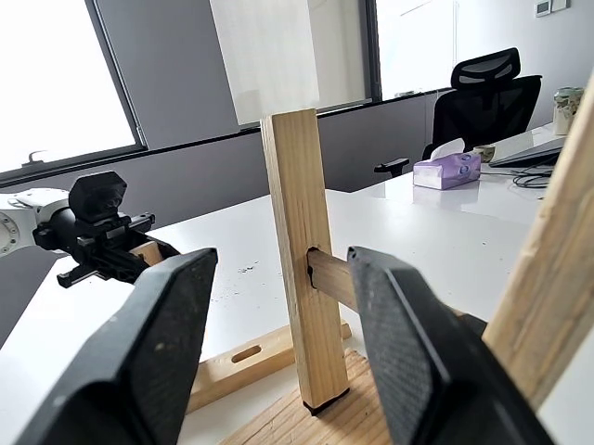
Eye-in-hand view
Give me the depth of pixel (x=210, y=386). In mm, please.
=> about 254 mm
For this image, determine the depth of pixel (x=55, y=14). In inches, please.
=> about 45.2 in
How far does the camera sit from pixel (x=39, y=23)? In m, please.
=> about 1.131 m
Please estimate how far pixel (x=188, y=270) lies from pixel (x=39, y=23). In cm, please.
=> about 171.2 cm
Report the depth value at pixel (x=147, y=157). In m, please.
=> about 1.300 m
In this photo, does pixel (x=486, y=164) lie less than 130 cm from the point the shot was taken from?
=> yes
